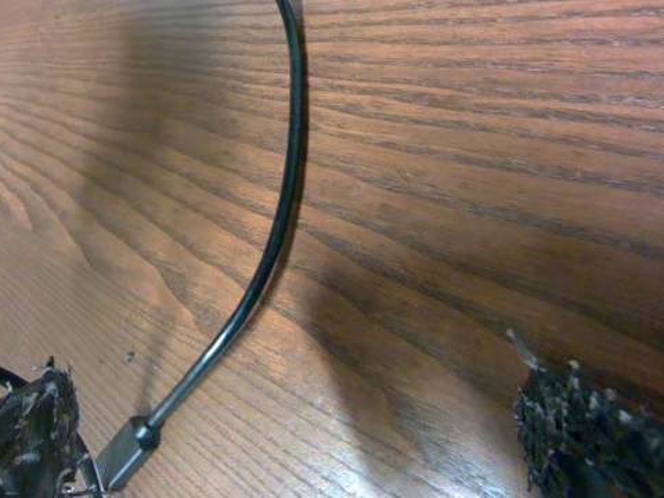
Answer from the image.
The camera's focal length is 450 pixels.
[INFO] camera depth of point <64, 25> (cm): 29.0
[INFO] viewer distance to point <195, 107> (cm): 19.0
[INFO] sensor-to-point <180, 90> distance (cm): 19.8
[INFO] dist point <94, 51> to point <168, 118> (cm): 10.4
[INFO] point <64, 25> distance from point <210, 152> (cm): 21.0
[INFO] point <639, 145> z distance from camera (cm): 10.2
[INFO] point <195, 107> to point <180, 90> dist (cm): 1.7
